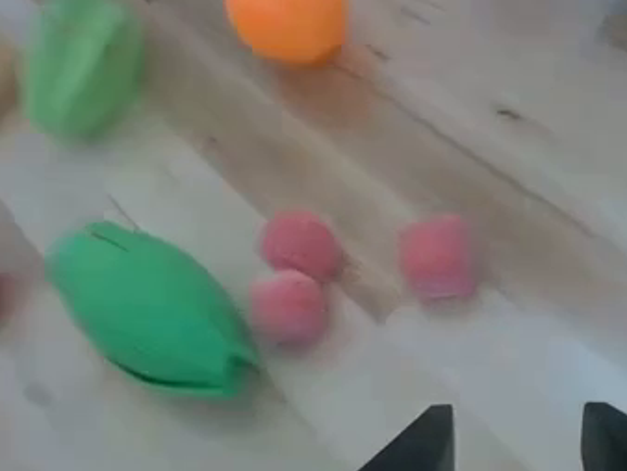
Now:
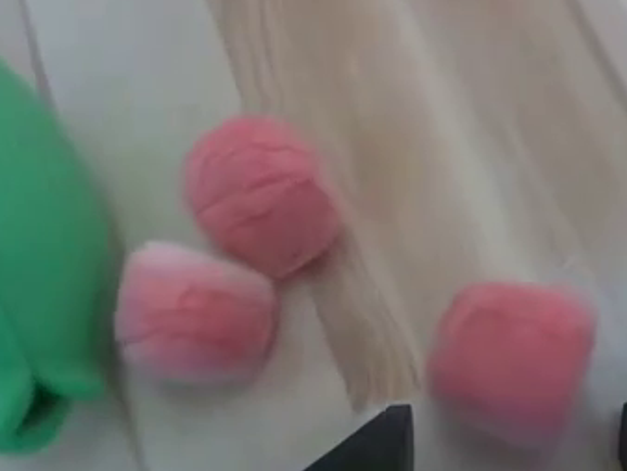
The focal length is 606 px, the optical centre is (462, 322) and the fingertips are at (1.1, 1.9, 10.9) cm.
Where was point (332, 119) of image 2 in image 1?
[314, 206]
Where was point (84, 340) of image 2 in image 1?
[237, 330]
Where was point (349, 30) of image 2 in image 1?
[303, 165]
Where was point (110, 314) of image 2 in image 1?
[241, 317]
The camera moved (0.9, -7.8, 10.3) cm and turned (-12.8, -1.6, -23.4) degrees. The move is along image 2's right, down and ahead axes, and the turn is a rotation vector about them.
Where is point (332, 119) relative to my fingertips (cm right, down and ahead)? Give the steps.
Same point in image 1: (314, 206)
Lens distortion: small
With the camera's turn undone = (314, 206) rotated by (12.8, 1.6, 23.4) degrees = (411, 10)
Disparity in y = 10 - 119 = -109 px
Pixels from centre = 10 - 322 = -312 px
Depth = (focal length * move down - pixels from centre * move ahead) / disparity = (606 * (-7.8) - (-312) * 10.3) / (-109) = (-4726.8 - (-3213.6)) / (-109) = -1513.2 / (-109) = 13.9 cm
Right of the camera = (x - centre x) * depth / focal length = (332 - 462) * 13.9 / 606 = -3.0 cm
Down from the camera = (y - centre y) * depth / focal length = (119 - 322) * 13.9 / 606 = -4.7 cm
Offset = (right, down, depth) - fingertips = (-3.0, -4.7, 13.9) - (1.1, 1.9, 10.9) = (-4.1, -6.6, 3.0) cm
Is that point where the fingertips would close? no
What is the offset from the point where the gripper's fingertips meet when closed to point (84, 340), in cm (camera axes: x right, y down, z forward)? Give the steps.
Same point in image 1: (237, 330)
Lens distortion: small
With the camera's turn undone = (237, 330) rotated by (12.8, 1.6, 23.4) degrees = (291, 107)
Disparity in y = 107 - 340 = -233 px
Pixels from centre = 107 - 322 = -215 px
Depth = (focal length * move down - pixels from centre * move ahead) / disparity = (606 * (-7.8) - (-215) * 10.3) / (-233) = (-4726.8 - (-2214.5)) / (-233) = -2512.3 / (-233) = 10.8 cm
Right of the camera = (x - centre x) * depth / focal length = (84 - 462) * 10.8 / 606 = -6.7 cm
Down from the camera = (y - centre y) * depth / focal length = (340 - 322) * 10.8 / 606 = 0.3 cm
Offset = (right, down, depth) - fingertips = (-6.7, 0.3, 10.8) - (1.1, 1.9, 10.9) = (-7.8, -1.6, -0.1) cm
Is that point where the fingertips would close? no
